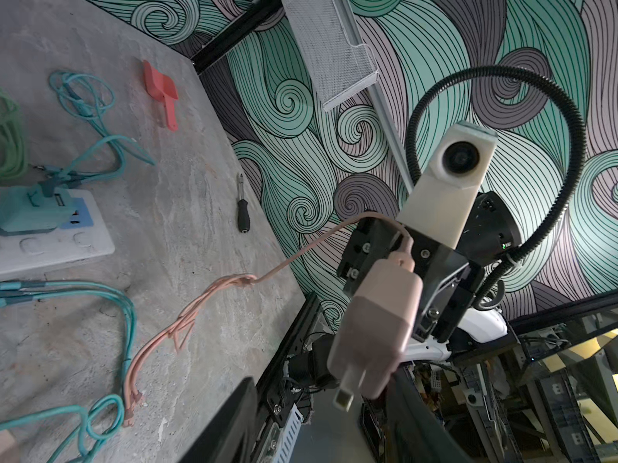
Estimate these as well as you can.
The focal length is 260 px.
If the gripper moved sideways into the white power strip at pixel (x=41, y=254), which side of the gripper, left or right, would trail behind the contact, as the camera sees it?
right
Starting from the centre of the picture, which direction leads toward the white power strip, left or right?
left
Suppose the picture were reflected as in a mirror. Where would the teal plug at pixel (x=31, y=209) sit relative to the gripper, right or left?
right
